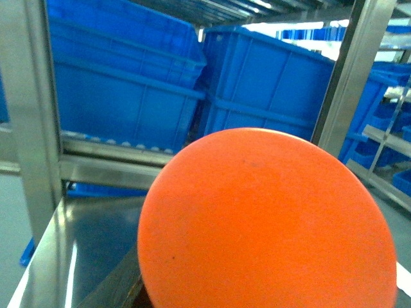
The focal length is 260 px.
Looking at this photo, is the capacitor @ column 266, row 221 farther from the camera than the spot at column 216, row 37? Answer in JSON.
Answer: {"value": false}
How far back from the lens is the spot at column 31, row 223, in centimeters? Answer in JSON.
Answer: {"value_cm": 53}
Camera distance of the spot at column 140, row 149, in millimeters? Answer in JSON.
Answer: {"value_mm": 614}
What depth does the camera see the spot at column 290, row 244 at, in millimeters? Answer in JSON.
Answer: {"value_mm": 61}
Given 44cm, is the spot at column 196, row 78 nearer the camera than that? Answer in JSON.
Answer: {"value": false}
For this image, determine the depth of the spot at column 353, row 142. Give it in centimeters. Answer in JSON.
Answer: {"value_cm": 76}
